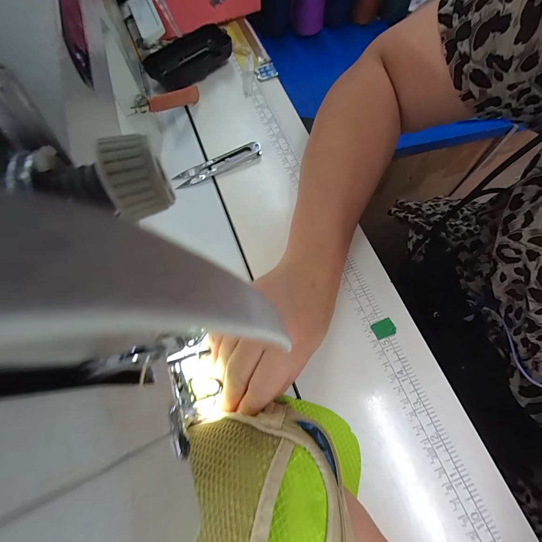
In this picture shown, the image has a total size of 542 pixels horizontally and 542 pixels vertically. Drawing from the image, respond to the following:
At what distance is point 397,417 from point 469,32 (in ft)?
0.955

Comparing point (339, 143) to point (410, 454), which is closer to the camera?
point (410, 454)

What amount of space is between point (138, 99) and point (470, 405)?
1.649 feet

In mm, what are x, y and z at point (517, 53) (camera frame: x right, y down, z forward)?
(165, -146, 186)

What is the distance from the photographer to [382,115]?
24.0 centimetres

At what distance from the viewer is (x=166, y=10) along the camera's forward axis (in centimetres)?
34.8

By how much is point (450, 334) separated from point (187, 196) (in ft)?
1.272

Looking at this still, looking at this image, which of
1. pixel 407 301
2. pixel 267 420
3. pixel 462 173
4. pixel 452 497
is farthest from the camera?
pixel 462 173

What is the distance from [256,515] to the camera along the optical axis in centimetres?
14.2

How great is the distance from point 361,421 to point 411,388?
5.0cm

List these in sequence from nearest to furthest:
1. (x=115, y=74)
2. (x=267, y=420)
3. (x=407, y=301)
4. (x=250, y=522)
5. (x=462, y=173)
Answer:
(x=250, y=522)
(x=267, y=420)
(x=115, y=74)
(x=407, y=301)
(x=462, y=173)

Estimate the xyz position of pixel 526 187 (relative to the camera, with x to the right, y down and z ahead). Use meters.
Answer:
(0.203, -0.066, 0.220)

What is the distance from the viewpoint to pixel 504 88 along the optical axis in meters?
0.203

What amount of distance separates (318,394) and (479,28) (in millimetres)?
292

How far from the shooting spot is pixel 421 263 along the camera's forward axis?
0.406 metres

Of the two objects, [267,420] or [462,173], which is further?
[462,173]

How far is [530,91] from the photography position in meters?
0.202

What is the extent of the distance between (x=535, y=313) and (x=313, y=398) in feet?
0.605

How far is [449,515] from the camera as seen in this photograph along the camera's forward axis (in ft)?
0.655

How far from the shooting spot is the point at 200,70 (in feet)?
1.150

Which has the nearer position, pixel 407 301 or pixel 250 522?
pixel 250 522

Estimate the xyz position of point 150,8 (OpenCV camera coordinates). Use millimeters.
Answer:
(-130, -282, 297)

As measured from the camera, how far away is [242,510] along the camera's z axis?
0.146m
